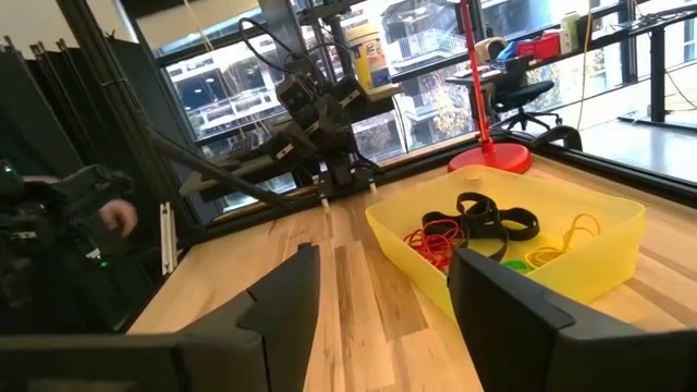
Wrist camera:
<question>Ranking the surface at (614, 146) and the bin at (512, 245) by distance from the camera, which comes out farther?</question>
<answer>The surface at (614, 146).</answer>
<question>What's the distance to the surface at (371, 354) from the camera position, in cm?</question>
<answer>32.6 cm.</answer>
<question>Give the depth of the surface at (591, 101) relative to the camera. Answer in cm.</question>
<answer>375.4 cm.</answer>
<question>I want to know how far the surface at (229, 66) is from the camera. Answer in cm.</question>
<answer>329.1 cm.</answer>
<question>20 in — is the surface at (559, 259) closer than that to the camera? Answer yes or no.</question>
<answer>Yes.</answer>
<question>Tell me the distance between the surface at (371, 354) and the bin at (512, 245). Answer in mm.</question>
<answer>209 mm.</answer>
